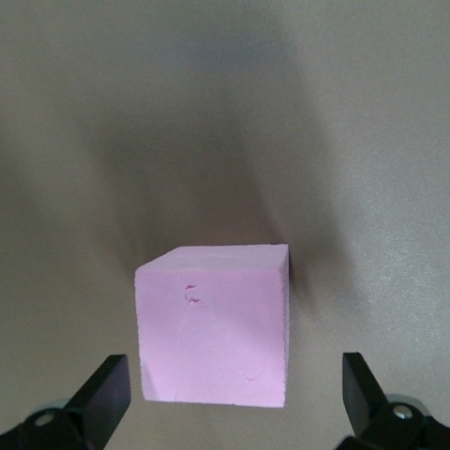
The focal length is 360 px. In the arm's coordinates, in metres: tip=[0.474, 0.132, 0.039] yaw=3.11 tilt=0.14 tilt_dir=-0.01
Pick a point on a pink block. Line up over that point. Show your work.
Pink block: at (212, 304)
Spot straight below the gripper: (236, 358)
Gap right in the image ≈ -0.005 m
Gap up in the image ≈ 0.032 m
Image right, in the arm's axes = (cos(yaw), sin(yaw)) = (cos(3.11), sin(3.11)) = (-1.000, 0.032)
Image up, in the arm's axes = (-sin(yaw), cos(yaw)) = (-0.032, -1.000)
Move = gap right × image right + gap up × image up = -0.005 × (-1.000, 0.032) + 0.032 × (-0.032, -1.000) = (0.004, -0.032) m
Goal = tip + move = (0.474, 0.132) + (0.004, -0.032) = (0.478, 0.100) m
Distance to move = √(0.004² + (-0.032)²) = 0.032 m
Lined up to begin with (within 0.02 m)? 0.032 ≥ 0.02, so no
